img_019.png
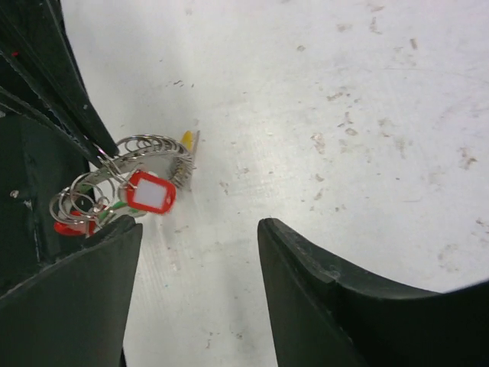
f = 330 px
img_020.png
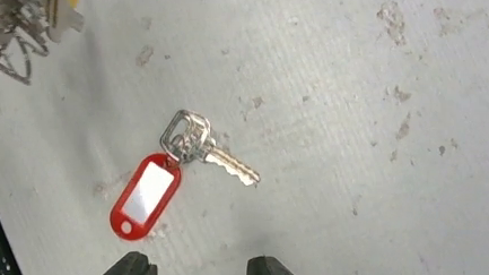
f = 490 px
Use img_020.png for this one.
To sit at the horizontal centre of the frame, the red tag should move right.
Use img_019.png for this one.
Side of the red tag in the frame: left.
